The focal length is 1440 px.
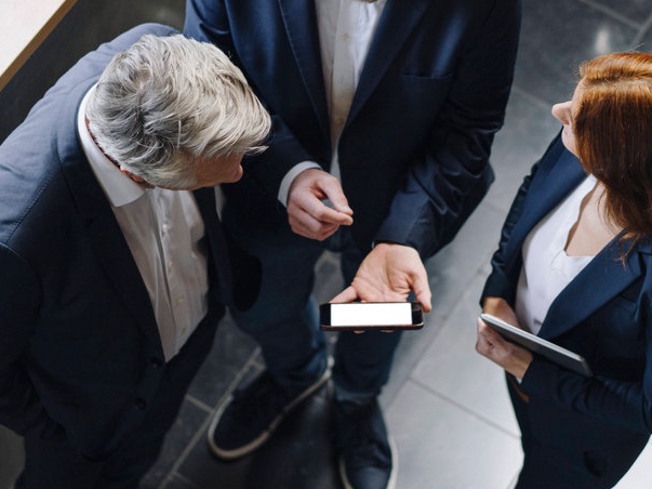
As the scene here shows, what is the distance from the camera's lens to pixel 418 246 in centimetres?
312

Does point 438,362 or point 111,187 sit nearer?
point 111,187

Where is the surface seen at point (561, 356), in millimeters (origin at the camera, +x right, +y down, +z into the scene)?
(462, 220, 2848)

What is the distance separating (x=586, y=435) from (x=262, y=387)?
1275mm

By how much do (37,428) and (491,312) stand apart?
0.97m

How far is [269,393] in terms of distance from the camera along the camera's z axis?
408 cm

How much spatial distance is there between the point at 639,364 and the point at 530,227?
0.36 m

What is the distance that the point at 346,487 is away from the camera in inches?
158

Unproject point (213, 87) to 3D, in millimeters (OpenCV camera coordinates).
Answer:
(-191, -267, 2427)

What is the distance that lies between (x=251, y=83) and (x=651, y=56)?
85cm

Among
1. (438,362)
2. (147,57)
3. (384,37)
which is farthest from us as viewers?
(438,362)

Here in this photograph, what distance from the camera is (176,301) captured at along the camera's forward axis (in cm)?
294

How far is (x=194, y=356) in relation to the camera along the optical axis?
333 cm

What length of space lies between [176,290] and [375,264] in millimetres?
460

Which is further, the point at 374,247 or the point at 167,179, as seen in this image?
the point at 374,247

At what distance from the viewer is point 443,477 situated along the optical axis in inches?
160

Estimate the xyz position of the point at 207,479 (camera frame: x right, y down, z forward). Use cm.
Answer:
(-33, 66, 403)

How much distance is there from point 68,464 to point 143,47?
1.21m

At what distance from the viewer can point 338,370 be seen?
3.92 metres

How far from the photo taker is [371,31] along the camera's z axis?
2857 mm

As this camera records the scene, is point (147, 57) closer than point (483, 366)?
Yes

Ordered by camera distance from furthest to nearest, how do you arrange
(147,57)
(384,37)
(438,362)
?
(438,362) > (384,37) > (147,57)

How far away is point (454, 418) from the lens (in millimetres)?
4177
